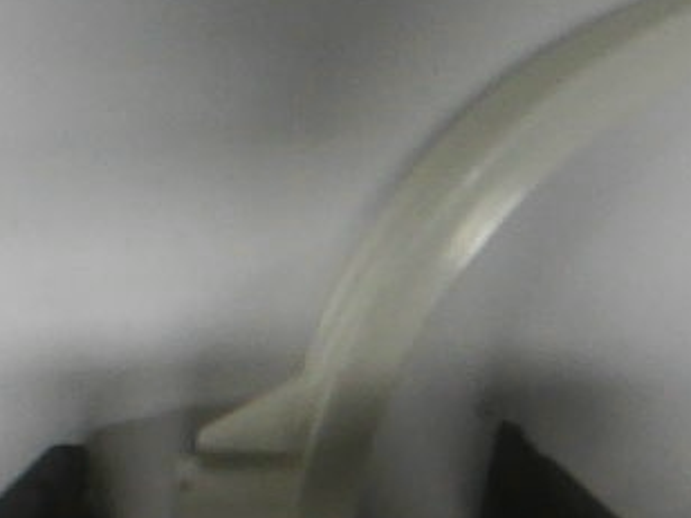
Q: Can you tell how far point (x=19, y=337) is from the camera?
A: 120 mm.
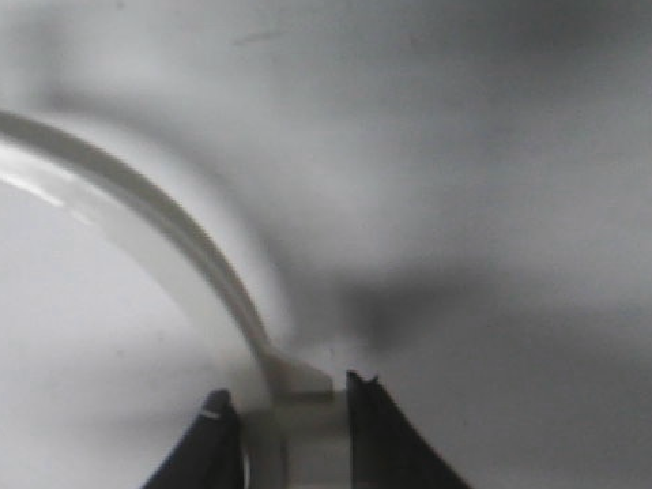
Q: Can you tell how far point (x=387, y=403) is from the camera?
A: 105 mm.
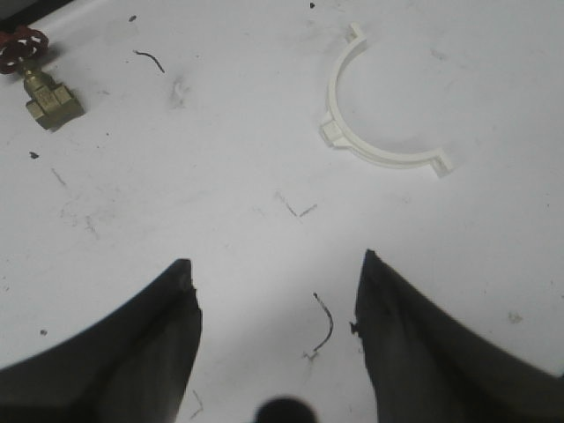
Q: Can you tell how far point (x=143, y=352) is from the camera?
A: 79 mm.
